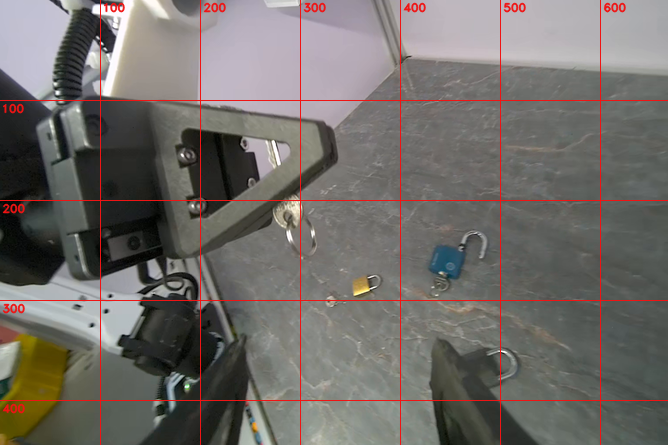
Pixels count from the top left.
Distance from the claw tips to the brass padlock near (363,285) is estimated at 0.349 m.
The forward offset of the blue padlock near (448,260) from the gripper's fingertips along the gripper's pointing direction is 0.244 m.
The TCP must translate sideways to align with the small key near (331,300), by 0.006 m left.
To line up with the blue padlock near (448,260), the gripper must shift right.
